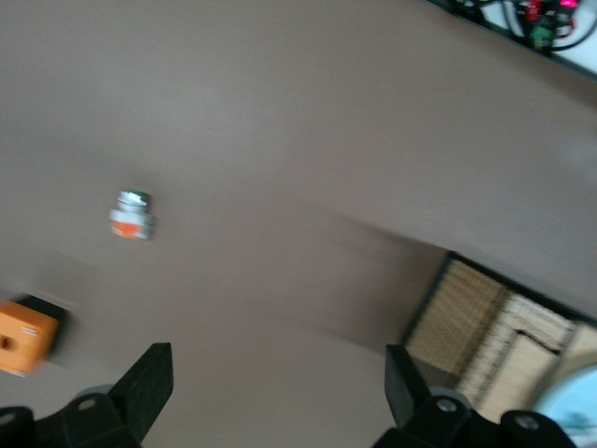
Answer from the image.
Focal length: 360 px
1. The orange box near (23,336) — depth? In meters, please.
roughly 0.48 m
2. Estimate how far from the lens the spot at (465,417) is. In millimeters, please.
roughly 100 mm
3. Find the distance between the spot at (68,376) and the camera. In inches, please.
roughly 22 in
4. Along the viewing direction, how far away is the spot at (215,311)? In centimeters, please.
roughly 53 cm
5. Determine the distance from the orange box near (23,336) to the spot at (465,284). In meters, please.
roughly 0.58 m
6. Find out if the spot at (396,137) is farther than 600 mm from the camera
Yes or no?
no
